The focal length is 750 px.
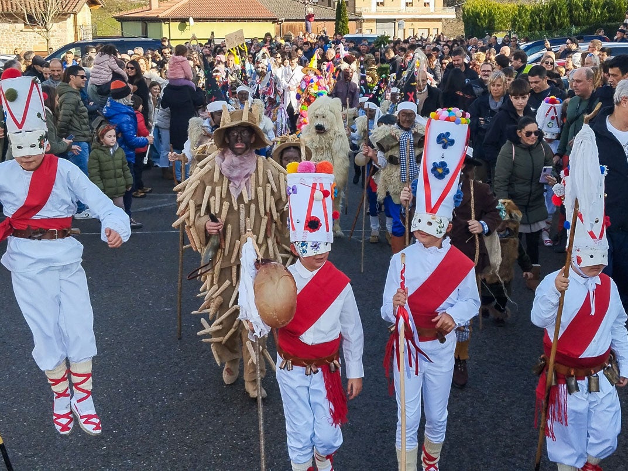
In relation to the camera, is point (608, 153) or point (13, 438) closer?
point (13, 438)

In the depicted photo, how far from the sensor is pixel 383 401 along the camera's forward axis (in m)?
5.39

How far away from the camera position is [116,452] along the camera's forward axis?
15.3ft

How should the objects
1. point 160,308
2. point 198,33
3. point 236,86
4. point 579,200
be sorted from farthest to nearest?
1. point 198,33
2. point 236,86
3. point 160,308
4. point 579,200

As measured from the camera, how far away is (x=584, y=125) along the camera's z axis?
392 centimetres

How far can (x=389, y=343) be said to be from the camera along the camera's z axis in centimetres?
428

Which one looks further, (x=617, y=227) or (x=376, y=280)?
(x=376, y=280)

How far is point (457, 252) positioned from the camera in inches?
167

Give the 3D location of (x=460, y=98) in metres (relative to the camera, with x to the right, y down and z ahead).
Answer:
(2.21, -2.08, 11.35)

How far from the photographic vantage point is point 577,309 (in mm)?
3948

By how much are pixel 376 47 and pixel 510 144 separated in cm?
2289

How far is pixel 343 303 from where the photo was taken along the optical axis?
3.90m

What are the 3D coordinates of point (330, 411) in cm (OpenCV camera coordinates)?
(9, 92, 390)

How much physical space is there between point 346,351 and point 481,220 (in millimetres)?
2246

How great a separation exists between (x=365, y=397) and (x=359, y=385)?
5.14 feet

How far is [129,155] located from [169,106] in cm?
174

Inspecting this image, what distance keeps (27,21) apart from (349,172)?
35.5 m

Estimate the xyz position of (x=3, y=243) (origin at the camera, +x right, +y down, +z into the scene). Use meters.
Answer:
(-3.99, 0.10, 9.55)

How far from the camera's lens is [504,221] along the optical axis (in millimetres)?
6783

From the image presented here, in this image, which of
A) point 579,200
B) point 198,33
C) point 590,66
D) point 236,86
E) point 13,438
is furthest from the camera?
point 198,33

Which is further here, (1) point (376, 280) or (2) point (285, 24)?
(2) point (285, 24)

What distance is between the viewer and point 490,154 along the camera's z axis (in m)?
8.70

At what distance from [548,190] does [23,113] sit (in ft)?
20.7
